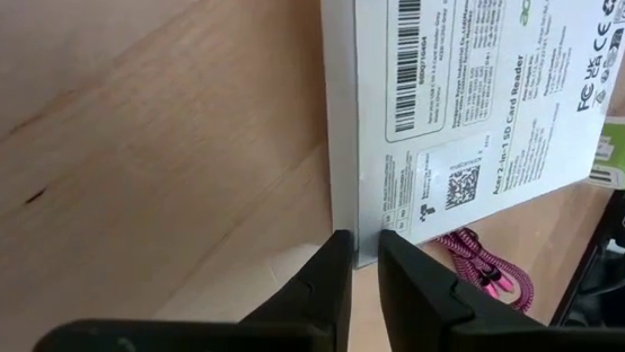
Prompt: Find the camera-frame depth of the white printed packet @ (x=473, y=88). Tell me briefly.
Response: Close to 10.2 cm.

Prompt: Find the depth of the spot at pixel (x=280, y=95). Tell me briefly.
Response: Close to 9.7 cm.

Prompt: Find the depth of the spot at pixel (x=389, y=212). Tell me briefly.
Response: Close to 10.4 cm.

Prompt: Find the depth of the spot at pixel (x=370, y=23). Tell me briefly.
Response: Close to 8.2 cm.

